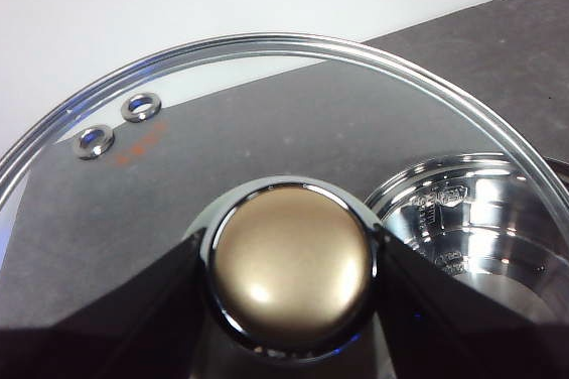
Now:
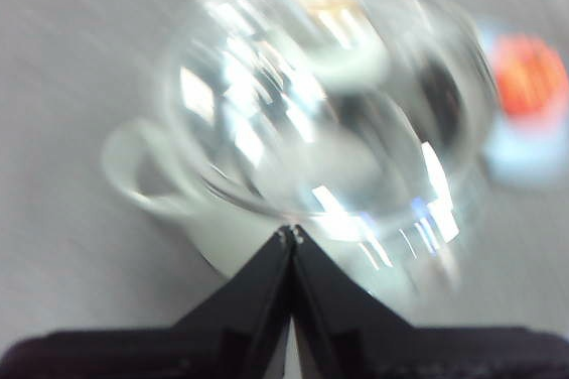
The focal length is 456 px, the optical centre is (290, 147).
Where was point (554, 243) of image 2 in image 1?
out of view
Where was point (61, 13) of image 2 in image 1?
[264, 149]
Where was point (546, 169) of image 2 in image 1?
out of view
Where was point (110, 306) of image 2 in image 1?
out of view
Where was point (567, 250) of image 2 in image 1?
out of view
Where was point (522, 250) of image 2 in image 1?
out of view
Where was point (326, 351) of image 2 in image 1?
on the gripper
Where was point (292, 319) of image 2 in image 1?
on the gripper
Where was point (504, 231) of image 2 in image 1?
out of view
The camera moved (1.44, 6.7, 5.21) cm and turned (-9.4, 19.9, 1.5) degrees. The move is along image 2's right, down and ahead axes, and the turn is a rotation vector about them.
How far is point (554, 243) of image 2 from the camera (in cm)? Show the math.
Match in image 1: out of view, so can't triangulate
Depth by eye ≈ 40.2 cm
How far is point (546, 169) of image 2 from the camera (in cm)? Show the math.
Match in image 1: out of view, so can't triangulate
Depth by eye ≈ 44.8 cm
